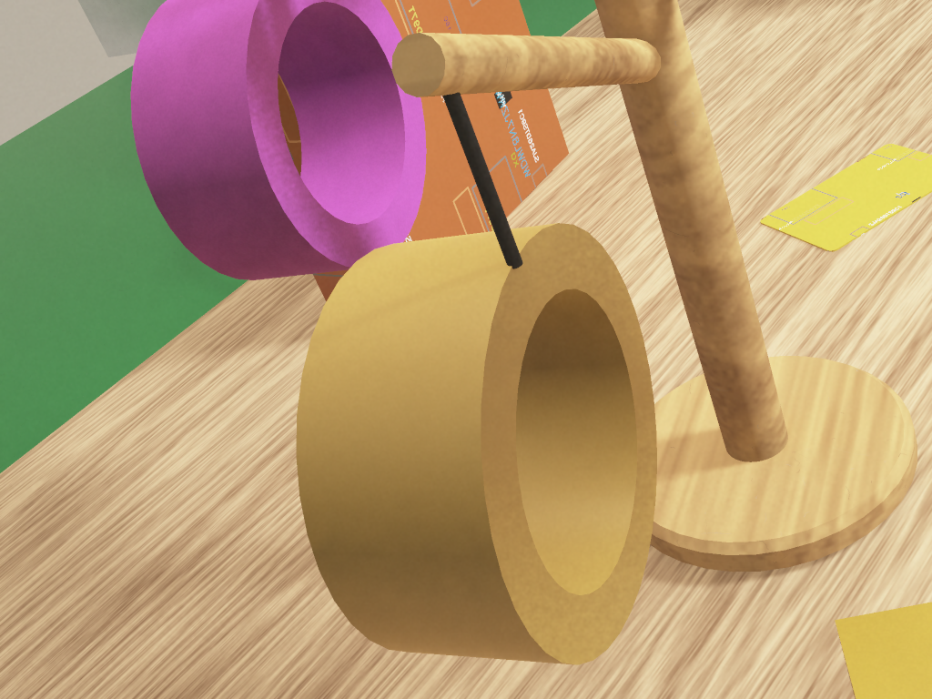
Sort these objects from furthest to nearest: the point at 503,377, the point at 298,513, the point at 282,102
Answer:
1. the point at 282,102
2. the point at 298,513
3. the point at 503,377

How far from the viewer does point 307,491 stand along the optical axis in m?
0.263

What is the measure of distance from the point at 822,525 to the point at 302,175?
233mm

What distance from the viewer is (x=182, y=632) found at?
0.469 meters

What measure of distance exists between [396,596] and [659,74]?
171 millimetres

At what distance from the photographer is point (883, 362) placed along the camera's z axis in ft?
1.495

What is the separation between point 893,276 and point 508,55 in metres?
0.308

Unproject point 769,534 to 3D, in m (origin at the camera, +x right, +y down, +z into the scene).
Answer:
(0.101, 0.062, 0.383)

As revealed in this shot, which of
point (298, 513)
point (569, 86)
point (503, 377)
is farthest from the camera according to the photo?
point (298, 513)

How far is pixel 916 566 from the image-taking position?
1.210 ft

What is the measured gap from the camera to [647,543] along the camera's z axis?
32.4cm

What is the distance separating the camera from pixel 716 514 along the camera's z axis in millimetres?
399

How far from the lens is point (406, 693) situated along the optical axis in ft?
1.311

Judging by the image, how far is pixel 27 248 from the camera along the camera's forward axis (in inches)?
139.02

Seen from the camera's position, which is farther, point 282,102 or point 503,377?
point 282,102

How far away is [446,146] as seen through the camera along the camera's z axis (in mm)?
629

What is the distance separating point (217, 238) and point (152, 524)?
0.208m

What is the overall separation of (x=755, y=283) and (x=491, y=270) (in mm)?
300

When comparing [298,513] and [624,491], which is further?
[298,513]

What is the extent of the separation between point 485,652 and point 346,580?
0.124 feet

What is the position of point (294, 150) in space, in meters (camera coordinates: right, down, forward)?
(-0.085, -0.098, 0.571)

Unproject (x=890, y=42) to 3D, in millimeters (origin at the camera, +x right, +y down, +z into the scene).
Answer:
(255, -185, 692)
